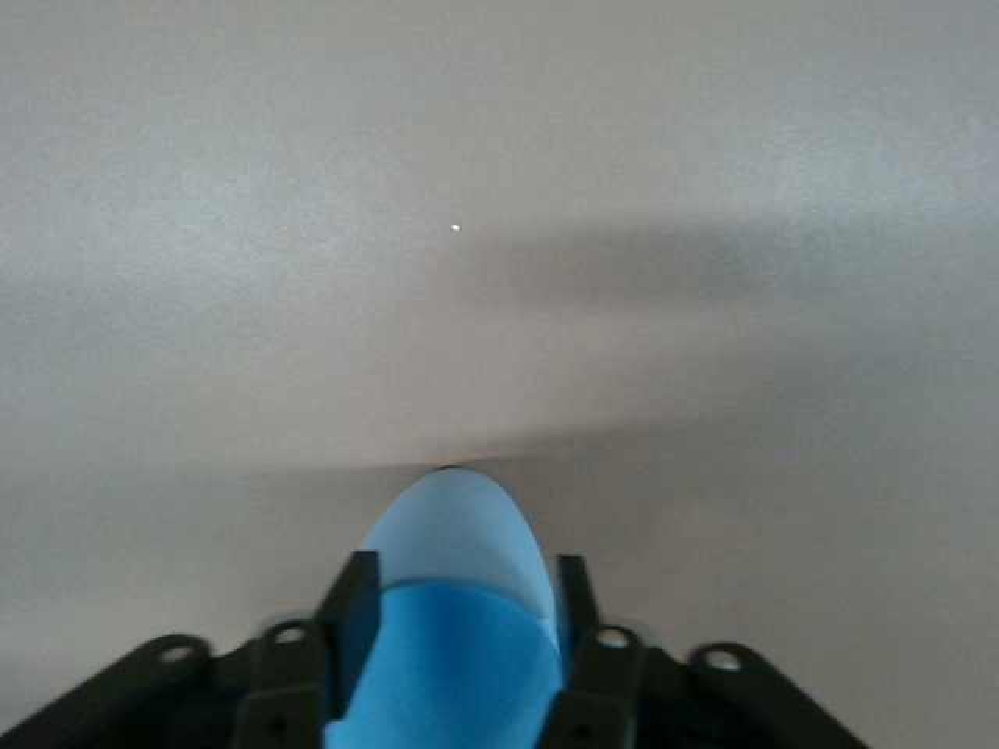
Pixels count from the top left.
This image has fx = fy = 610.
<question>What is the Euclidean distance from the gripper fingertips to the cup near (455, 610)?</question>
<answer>0.6 cm</answer>
